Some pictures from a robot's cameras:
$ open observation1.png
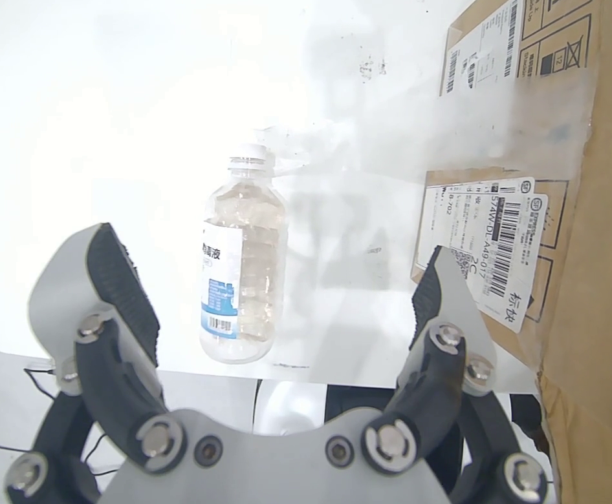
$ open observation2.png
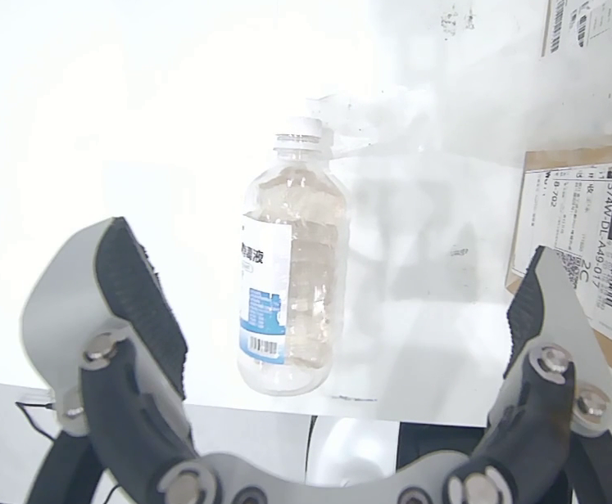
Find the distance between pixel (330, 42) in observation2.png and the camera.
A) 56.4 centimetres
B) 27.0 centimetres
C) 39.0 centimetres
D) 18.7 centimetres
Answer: B) 27.0 centimetres
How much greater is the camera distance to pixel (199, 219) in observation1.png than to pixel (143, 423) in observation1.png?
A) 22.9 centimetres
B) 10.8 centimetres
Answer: A) 22.9 centimetres
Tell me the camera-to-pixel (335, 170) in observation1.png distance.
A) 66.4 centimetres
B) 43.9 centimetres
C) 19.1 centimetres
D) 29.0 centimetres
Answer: D) 29.0 centimetres
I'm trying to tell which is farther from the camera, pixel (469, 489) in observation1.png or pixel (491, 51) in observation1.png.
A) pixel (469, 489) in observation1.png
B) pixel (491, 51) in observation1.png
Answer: B) pixel (491, 51) in observation1.png
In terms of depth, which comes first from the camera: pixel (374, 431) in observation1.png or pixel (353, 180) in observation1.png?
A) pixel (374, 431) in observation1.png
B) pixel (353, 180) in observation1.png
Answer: A) pixel (374, 431) in observation1.png
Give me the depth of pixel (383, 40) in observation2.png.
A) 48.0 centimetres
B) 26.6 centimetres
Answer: B) 26.6 centimetres
